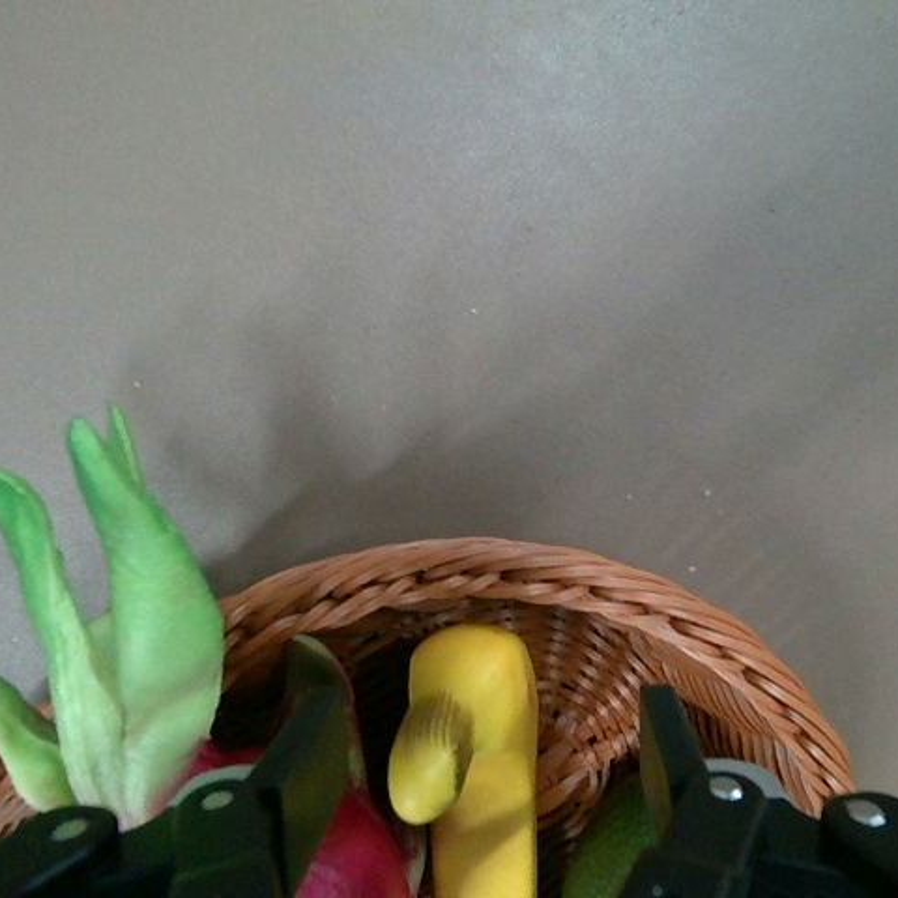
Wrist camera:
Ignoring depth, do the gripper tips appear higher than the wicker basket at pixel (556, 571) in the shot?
no

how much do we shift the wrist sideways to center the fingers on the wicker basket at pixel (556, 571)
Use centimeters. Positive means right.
+1.6

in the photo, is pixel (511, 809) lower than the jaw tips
yes

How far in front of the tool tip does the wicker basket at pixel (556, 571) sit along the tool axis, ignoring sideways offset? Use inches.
1.1

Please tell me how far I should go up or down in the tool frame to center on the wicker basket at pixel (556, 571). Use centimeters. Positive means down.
-2.5

